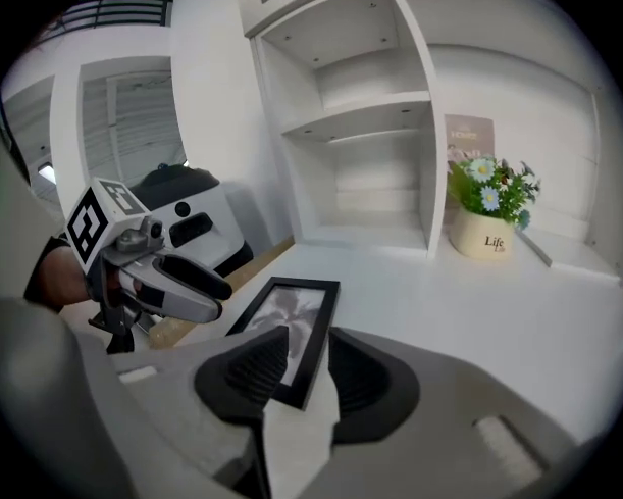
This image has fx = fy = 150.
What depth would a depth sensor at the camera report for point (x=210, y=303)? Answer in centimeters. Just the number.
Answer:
12.8
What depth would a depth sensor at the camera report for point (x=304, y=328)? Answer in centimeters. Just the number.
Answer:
16.1
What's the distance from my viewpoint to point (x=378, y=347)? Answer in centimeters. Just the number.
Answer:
7.0
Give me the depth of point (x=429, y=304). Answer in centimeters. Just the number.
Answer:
16.0
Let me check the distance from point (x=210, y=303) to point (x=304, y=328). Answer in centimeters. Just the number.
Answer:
10.2
